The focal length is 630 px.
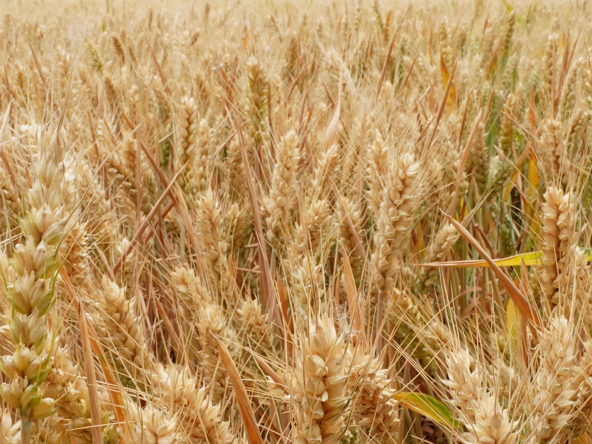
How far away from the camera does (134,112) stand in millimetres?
1990

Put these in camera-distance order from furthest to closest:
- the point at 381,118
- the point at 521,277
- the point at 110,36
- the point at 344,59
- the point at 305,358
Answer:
1. the point at 110,36
2. the point at 344,59
3. the point at 381,118
4. the point at 521,277
5. the point at 305,358

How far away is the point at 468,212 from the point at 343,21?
107 inches

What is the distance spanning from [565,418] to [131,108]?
1.67 metres

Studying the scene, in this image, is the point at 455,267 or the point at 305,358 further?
the point at 455,267

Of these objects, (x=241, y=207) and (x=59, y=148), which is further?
(x=241, y=207)

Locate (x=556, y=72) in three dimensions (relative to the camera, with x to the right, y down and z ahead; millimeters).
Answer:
(839, -475, 2138)

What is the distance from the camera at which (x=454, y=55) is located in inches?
95.6

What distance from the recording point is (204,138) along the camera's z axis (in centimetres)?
169

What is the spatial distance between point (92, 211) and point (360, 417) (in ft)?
2.41

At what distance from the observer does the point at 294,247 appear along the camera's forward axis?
3.91ft

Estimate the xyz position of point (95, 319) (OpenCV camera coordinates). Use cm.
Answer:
(-30, 15, 92)

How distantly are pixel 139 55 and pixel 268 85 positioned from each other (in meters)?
1.42

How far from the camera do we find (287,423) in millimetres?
975

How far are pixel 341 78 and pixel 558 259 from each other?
112cm

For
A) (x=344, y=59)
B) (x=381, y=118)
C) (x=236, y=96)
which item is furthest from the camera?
(x=344, y=59)

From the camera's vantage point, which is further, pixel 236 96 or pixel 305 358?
pixel 236 96

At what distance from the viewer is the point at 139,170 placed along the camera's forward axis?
152 centimetres

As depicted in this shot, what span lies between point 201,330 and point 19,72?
5.07 feet

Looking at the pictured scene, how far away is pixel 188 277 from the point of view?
1.02m

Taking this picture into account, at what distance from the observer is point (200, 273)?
1230mm

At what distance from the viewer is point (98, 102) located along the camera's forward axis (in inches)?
83.2

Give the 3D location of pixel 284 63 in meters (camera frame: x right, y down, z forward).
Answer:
(-0.05, -0.66, 2.73)
